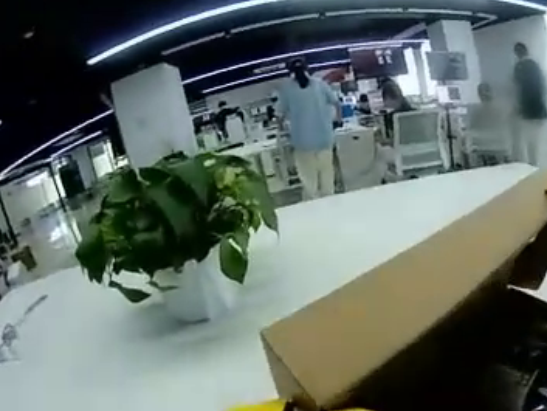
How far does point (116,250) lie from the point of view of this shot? 0.44 m.
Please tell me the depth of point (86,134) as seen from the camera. 5.05 m.
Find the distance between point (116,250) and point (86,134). 5.73 m.
